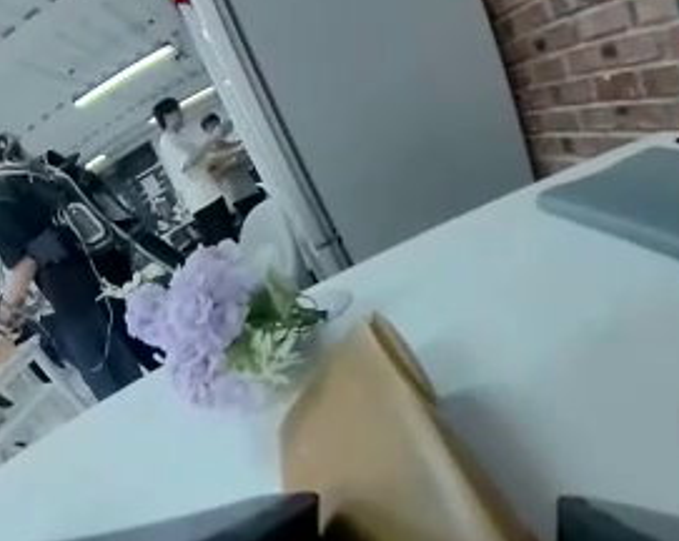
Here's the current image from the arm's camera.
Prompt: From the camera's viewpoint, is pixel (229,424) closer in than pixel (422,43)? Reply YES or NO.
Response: YES

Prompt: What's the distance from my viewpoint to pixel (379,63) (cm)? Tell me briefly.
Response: Depth: 72.4 cm.

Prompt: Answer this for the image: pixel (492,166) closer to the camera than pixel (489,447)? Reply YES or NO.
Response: NO

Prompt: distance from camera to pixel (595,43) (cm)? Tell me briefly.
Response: Somewhere near 54.4 cm.

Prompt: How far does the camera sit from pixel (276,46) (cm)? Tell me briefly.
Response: About 69.5 cm.

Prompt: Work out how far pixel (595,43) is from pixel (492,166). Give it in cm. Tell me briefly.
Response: Just about 34.1 cm.

